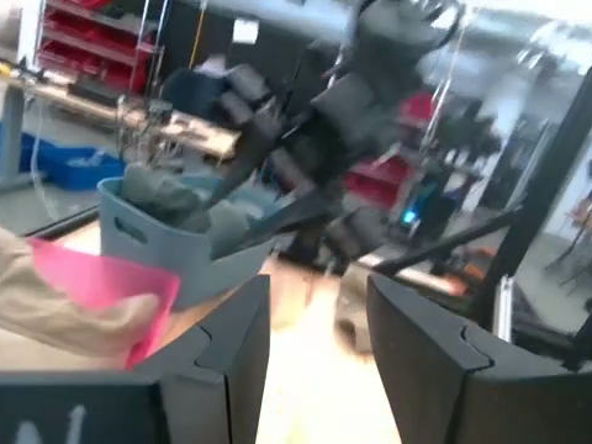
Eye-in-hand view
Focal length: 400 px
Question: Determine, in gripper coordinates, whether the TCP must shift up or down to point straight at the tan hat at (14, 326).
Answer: down

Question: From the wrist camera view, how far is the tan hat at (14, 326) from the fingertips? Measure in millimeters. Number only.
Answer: 261

